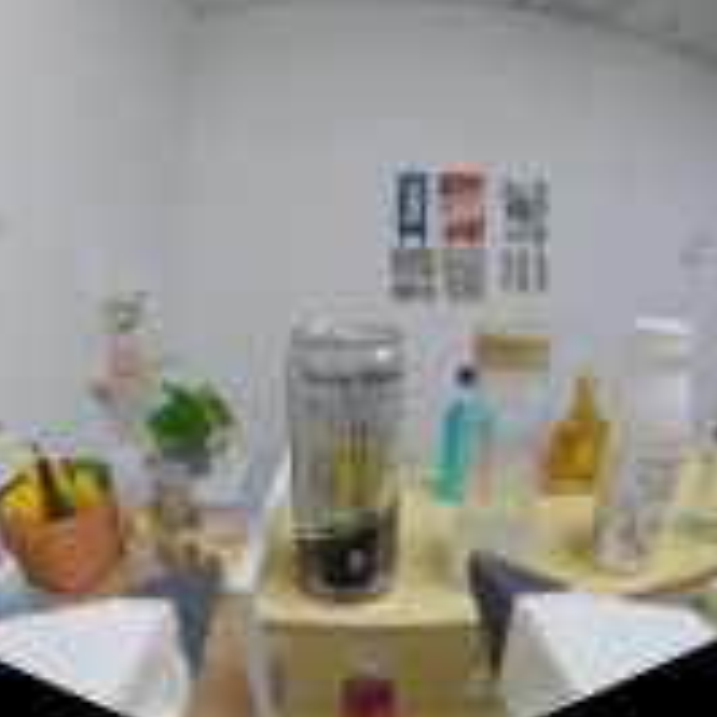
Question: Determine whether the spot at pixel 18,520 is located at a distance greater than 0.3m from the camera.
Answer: Yes.

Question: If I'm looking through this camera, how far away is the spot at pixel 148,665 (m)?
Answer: It's about 0.07m away.

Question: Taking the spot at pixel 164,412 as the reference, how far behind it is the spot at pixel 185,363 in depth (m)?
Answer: 0.70m.

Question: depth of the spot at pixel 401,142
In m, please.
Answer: Roughly 1.89m from the viewpoint.

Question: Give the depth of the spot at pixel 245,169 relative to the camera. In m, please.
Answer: It's about 1.92m away.

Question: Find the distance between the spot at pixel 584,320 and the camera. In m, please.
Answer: Somewhere near 2.02m.

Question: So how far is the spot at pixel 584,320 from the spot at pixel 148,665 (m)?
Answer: I get 2.25m.

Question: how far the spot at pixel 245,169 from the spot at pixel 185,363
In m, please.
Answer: Straight line: 0.92m.

